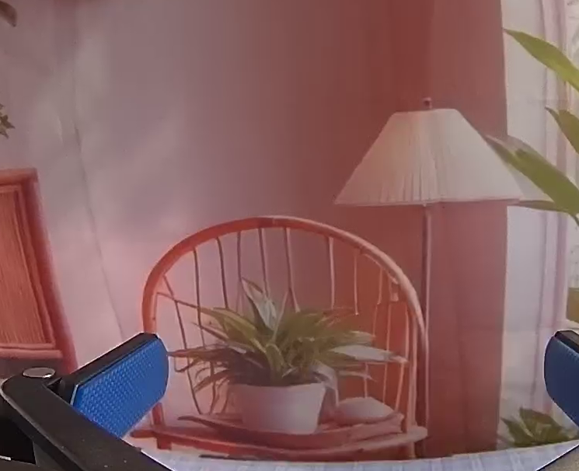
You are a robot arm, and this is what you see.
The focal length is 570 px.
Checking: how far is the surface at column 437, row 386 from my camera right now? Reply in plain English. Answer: The surface at column 437, row 386 sits about 0.814 meters away.
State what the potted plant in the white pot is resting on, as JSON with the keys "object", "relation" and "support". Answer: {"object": "potted plant", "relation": "on", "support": "wooden chair"}
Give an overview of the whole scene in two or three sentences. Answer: The view is filled by a pinkish room scene that looks like a printed backdrop, with a spindle-backed reddish wooden chair holding a leafy plant in a white pot. A floor lamp with a pale pleated shade stands to the right of the chair's back, and more green leaves show at the right edge. Blue textured gripper pads, one on a black arm, reach in from the lower left and right.
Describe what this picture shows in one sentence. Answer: A gripper with blue pads is in front of what looks like a printed room scene with a wooden chair, a potted plant and a floor lamp.
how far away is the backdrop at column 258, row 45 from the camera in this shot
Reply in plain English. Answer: The backdrop at column 258, row 45 sits about 0.708 meters away.
